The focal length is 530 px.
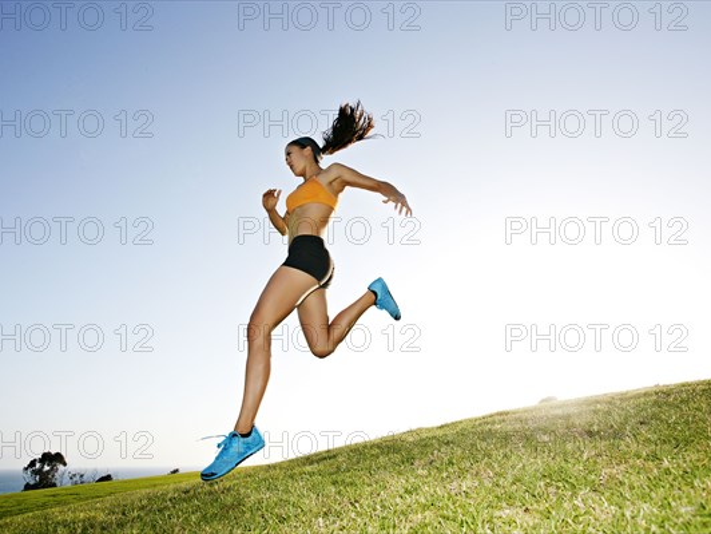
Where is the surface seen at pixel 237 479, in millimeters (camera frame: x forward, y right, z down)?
(9589, -2110, 3792)

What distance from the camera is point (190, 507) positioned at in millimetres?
7495

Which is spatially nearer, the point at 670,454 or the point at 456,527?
the point at 456,527

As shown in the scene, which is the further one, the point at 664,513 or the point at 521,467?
the point at 521,467

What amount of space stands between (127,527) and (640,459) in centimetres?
636

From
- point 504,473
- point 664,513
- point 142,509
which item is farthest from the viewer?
point 142,509

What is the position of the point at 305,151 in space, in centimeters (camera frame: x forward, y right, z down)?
(615, -57, -132)

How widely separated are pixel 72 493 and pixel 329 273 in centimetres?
2233

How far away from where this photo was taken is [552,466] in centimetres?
522

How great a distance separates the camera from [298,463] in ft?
33.9

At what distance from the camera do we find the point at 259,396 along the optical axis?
5338mm

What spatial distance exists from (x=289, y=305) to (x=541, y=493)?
2856mm

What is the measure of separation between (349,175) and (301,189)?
0.54 meters

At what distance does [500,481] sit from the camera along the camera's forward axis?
508 centimetres

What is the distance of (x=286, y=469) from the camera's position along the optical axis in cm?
971

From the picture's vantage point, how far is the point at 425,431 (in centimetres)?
1133

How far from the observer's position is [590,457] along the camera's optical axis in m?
5.33

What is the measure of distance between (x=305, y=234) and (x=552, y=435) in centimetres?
430

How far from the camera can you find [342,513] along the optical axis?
204 inches

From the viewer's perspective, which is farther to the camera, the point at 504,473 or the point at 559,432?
the point at 559,432

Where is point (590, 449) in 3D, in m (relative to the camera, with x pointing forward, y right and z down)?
(5.69, 2.53, 1.96)

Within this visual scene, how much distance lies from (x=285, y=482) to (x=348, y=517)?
3015 millimetres

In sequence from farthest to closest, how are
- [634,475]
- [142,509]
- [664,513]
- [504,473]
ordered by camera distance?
[142,509]
[504,473]
[634,475]
[664,513]
